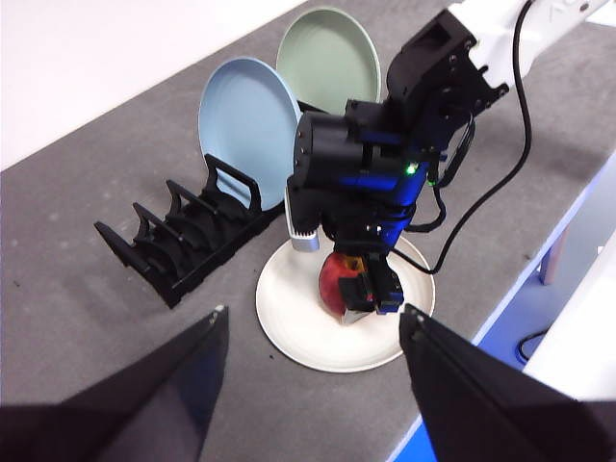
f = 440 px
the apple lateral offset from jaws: Right: 2.5 cm.
